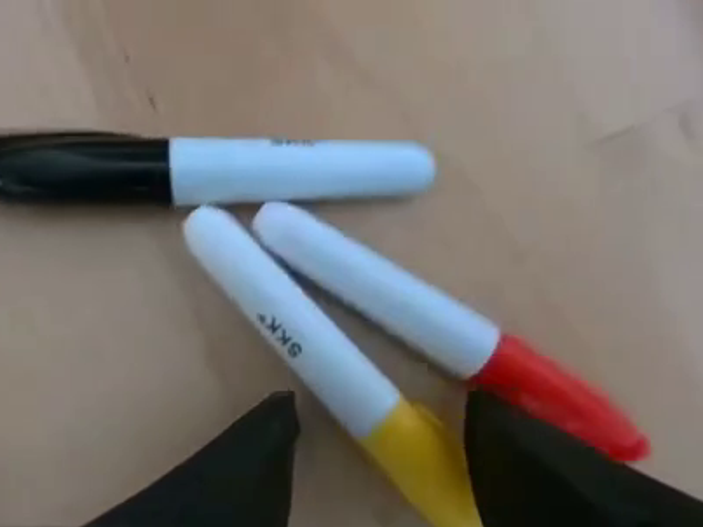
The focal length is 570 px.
**Putting the yellow cap @ x=428, y=468 into the spot the red cap @ x=553, y=395 currently occupies means moving it which way in the image, right or left?**
right

**Does nudging the black cap @ x=63, y=170 on its right side, as the camera sees it, move it farther or closer, relative to the red cap @ x=553, y=395?**
farther

**To place a cup beside the black cap @ x=63, y=170 on the side away from the yellow cap @ x=428, y=468, should it go right or left of the black cap @ x=63, y=170 in the image?**
left

